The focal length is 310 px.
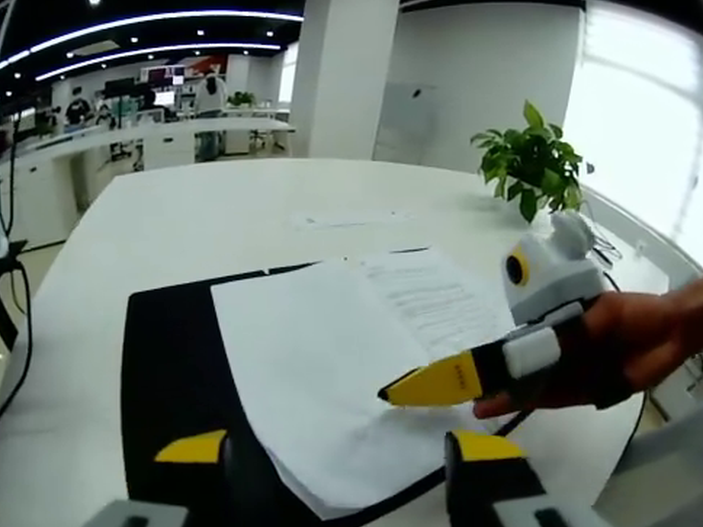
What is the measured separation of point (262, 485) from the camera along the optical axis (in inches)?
6.42

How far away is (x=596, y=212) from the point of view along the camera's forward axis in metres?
1.798

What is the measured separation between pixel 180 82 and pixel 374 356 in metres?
5.284

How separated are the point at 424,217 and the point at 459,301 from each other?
0.344 meters

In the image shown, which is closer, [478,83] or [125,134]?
[125,134]

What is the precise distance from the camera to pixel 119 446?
154 millimetres

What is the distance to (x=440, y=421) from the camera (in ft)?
0.737

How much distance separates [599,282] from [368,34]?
309.8 centimetres

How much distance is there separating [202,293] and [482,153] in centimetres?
286.2

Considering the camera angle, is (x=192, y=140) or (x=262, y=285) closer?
(x=262, y=285)

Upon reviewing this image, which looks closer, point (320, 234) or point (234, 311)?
point (234, 311)

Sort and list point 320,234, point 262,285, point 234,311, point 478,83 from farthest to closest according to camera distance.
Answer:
point 478,83 > point 320,234 > point 262,285 > point 234,311

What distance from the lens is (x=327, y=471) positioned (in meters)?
0.180

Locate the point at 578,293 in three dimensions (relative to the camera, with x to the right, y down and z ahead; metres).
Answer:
(0.159, 0.016, 0.169)

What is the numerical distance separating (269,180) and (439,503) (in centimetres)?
77.7

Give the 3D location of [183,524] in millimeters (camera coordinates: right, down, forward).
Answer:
(-40, 61, 44)

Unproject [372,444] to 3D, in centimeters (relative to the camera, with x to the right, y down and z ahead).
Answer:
(1.7, 13.7, 20.2)

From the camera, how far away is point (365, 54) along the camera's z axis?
2.450 m

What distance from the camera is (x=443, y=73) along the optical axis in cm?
270.8

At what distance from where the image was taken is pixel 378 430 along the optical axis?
21.4 cm

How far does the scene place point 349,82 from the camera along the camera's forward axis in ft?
8.406

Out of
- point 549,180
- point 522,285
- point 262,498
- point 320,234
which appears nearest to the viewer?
point 262,498
